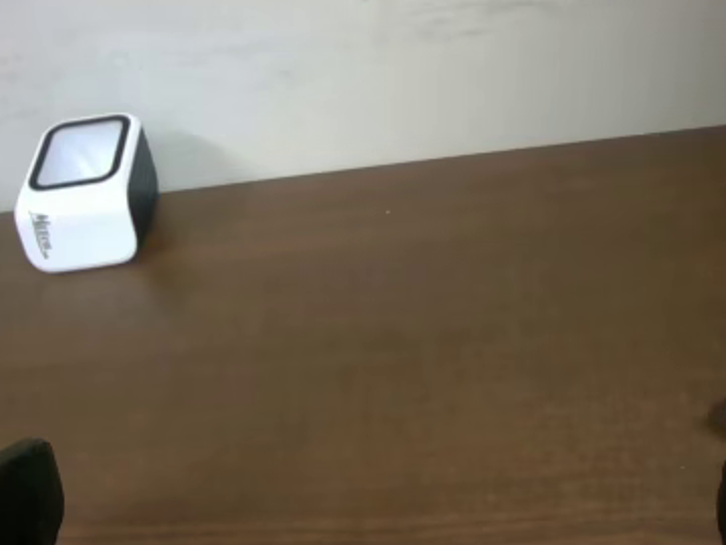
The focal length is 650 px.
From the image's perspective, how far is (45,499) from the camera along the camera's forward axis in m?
0.095

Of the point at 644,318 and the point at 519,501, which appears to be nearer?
the point at 519,501

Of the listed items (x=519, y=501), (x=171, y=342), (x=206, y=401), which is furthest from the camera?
(x=171, y=342)

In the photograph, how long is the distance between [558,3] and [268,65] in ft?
0.854

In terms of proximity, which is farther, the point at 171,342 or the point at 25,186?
the point at 25,186

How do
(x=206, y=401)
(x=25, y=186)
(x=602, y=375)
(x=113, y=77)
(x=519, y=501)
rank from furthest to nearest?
(x=113, y=77), (x=25, y=186), (x=206, y=401), (x=602, y=375), (x=519, y=501)

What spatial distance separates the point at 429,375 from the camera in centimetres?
36.6

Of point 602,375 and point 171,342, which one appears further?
point 171,342

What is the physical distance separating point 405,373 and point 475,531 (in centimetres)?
10.7

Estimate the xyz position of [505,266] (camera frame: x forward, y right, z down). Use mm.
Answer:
(447, 98, -4)

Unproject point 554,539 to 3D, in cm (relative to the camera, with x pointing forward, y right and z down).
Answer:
(27.2, 7.9, 11.0)

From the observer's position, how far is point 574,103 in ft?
1.945

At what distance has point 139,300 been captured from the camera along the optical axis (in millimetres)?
477

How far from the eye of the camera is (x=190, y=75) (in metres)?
0.586

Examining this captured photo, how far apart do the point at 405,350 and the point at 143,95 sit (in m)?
0.372

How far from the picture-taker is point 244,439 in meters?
0.347

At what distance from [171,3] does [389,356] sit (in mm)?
375

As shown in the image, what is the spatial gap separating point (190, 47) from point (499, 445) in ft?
1.445

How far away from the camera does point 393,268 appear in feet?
1.525

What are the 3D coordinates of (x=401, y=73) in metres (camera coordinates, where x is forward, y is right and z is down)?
(0.581, 0.035, -0.180)

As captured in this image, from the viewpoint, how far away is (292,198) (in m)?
0.587

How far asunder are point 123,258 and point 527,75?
1.256ft

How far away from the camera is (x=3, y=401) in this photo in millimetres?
402
